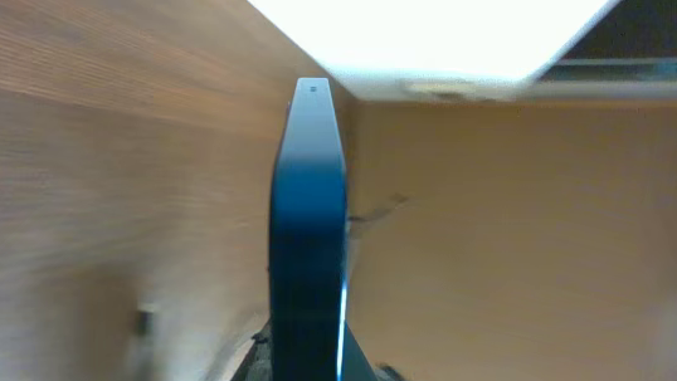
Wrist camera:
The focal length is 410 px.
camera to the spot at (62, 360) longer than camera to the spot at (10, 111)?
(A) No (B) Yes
(B) Yes
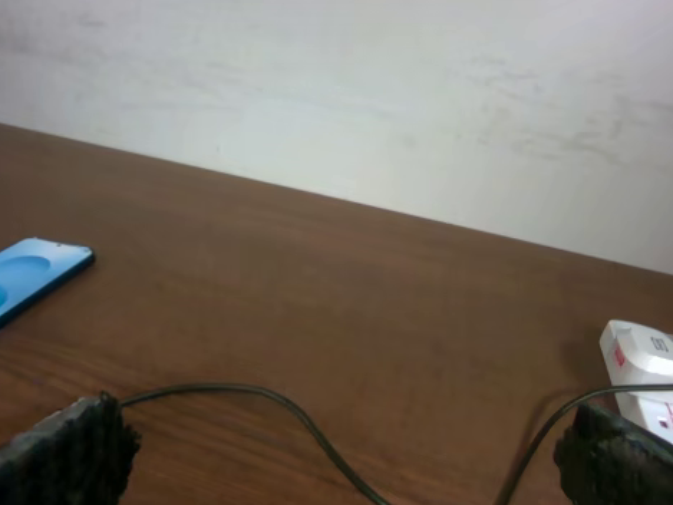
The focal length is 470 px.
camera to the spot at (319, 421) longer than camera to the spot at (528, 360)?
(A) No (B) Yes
(A) No
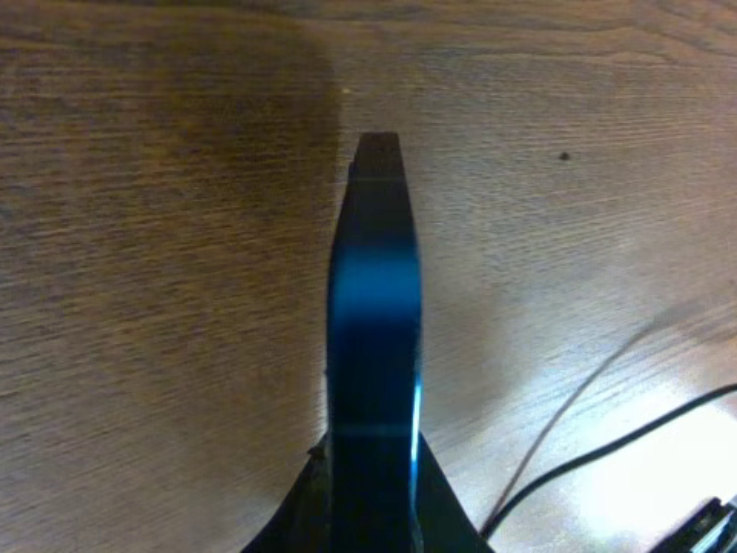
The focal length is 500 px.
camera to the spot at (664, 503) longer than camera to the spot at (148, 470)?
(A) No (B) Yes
(B) Yes
